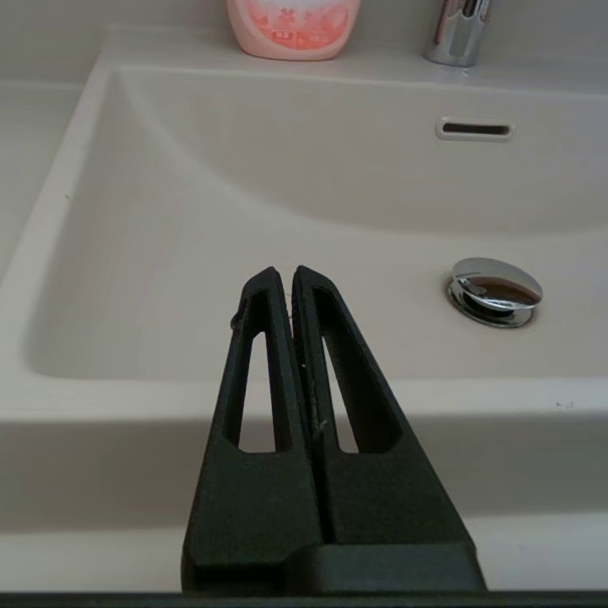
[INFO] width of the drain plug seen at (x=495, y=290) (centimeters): 6
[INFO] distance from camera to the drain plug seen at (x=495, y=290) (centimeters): 40
